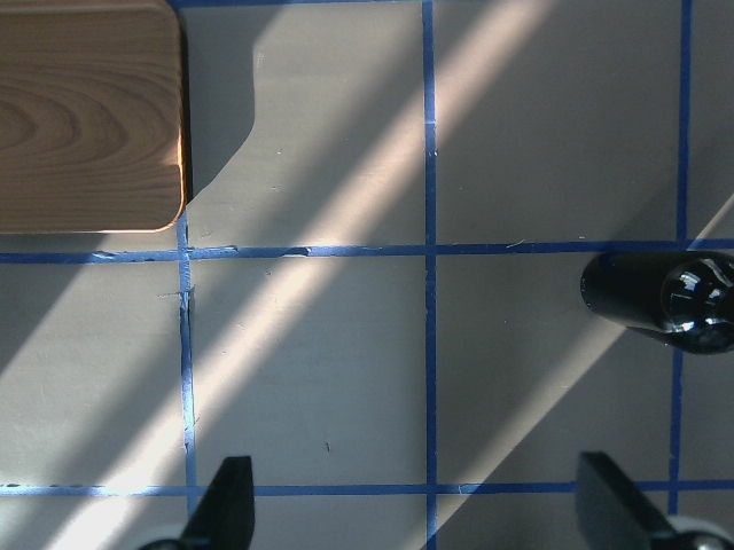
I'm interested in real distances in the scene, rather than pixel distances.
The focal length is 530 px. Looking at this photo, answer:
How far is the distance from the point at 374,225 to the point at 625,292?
22.9cm

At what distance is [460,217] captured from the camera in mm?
514

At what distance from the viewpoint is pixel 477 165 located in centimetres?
51.0

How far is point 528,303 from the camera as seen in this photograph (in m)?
0.518

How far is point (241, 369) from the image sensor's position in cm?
52.8

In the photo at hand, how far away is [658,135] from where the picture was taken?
50.5 cm

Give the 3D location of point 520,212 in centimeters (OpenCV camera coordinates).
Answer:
(14.3, -5.9, 51.3)

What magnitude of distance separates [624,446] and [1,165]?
2.205 feet

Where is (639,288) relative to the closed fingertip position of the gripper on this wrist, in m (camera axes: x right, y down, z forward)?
(0.191, -0.048, 0.242)

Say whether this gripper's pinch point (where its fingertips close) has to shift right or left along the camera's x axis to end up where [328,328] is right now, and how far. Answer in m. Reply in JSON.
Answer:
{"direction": "left", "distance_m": 0.055}

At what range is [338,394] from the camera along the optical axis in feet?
1.732

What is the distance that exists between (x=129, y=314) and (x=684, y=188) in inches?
21.84

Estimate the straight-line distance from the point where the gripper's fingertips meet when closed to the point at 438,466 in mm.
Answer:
399

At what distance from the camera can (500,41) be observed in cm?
50.2

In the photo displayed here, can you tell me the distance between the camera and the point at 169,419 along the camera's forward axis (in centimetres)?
53.3

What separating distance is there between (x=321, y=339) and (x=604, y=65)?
37.8cm

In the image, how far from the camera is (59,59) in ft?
1.661

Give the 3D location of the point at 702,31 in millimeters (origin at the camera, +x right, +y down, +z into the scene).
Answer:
(312, -229, 498)

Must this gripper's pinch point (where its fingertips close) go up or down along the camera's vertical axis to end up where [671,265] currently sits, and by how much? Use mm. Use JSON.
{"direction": "up", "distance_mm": 65}

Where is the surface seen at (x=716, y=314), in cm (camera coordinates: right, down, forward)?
(22.7, 2.7, 34.9)

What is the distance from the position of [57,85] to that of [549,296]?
518 millimetres

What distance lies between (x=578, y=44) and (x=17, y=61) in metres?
0.537
